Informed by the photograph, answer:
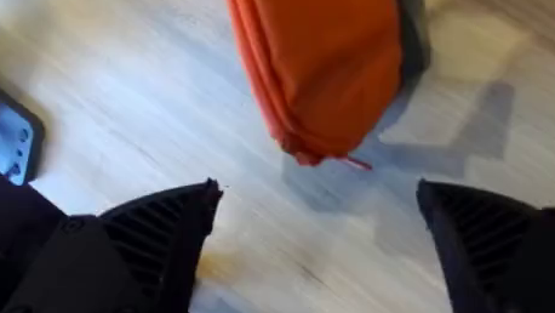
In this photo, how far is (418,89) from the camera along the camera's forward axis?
23.7 cm

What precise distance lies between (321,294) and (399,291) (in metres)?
0.056

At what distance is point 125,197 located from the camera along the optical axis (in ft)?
1.198

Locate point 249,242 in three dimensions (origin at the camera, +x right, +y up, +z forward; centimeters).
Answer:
(-2.0, -6.2, 32.3)

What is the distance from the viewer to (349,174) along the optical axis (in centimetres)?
27.1

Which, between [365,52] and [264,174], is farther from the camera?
[264,174]

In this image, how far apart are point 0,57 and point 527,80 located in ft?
1.270

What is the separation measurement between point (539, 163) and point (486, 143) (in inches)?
1.10

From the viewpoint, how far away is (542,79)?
20.9 cm

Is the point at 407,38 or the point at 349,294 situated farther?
the point at 349,294

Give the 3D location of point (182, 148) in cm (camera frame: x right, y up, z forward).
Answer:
(-6.7, 0.6, 32.3)

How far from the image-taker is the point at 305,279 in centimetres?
31.1

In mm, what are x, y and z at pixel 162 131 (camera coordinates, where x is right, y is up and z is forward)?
(-81, 18, 326)

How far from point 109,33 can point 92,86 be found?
0.150 feet

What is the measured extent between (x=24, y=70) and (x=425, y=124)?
31.5cm

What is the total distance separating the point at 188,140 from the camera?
1.044ft

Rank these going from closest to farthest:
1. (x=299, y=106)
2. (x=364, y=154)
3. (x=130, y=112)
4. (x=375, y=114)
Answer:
(x=299, y=106), (x=375, y=114), (x=364, y=154), (x=130, y=112)

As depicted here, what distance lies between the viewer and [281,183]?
29.5 centimetres

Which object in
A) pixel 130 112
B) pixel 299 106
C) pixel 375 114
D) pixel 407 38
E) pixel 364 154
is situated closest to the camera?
pixel 299 106

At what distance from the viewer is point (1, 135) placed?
393 millimetres

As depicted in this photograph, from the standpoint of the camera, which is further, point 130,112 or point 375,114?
point 130,112

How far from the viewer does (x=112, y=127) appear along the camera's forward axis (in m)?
0.347

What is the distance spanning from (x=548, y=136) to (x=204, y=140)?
21.1cm
